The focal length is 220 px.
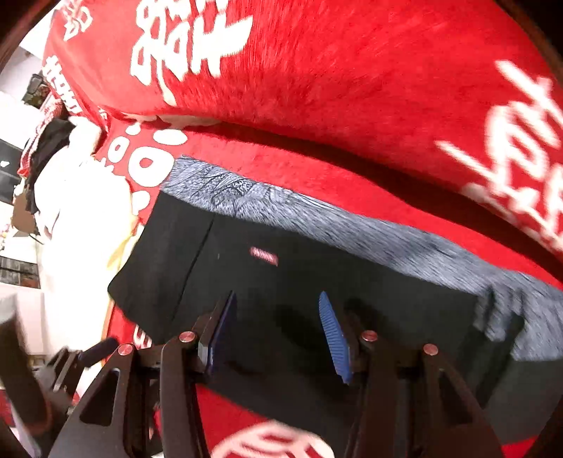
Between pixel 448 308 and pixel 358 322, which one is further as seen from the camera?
pixel 448 308

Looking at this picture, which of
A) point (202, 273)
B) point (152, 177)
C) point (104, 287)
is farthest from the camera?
point (152, 177)

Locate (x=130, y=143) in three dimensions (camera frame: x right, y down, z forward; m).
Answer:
(-0.297, -0.196, 0.335)

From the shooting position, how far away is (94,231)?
0.27 meters

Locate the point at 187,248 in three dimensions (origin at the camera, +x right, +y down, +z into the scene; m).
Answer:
(-0.083, 0.008, 0.189)

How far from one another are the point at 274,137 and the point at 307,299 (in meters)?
0.17

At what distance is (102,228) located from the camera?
9.96 inches

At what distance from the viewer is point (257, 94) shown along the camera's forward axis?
0.468 feet

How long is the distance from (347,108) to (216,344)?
153mm

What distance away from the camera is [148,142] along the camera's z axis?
305 mm

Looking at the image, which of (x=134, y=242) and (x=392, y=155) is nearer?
(x=392, y=155)

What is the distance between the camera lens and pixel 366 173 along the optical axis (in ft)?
0.60

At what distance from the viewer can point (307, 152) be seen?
0.664ft

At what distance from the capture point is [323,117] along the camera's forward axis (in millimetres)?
135

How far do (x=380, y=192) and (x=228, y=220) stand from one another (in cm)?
13.6

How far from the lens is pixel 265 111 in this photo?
0.15 meters

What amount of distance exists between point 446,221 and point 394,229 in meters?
0.09
